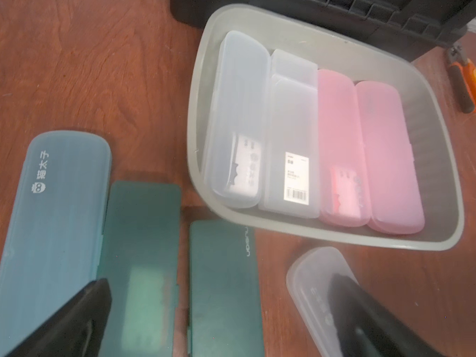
The fingertips lie closer to one of the barcode label at <296, 181> and the dark green case at <225, 312>: the dark green case.
The gripper's remaining advance to be level with the light blue case at <54, 237> is 9.5 centimetres.
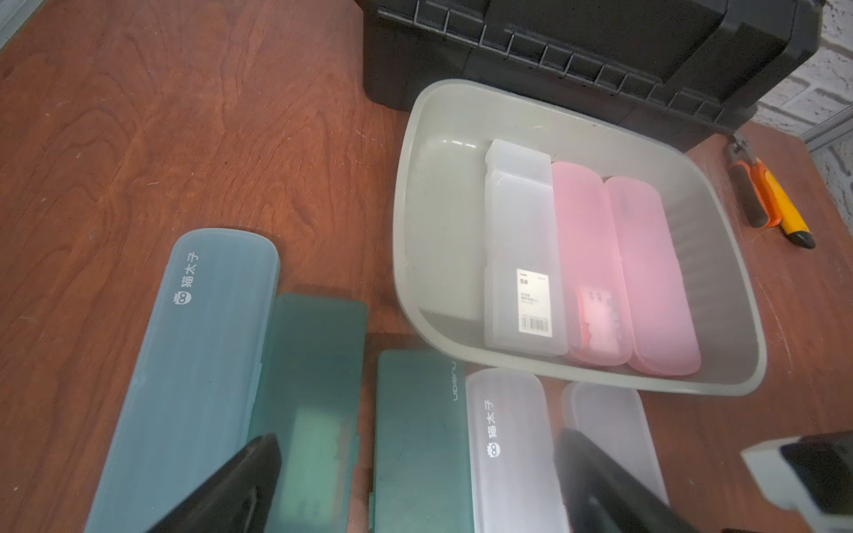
The gripper's remaining advance to be level with the light blue case at <182, 430> is 6.6 centimetres.
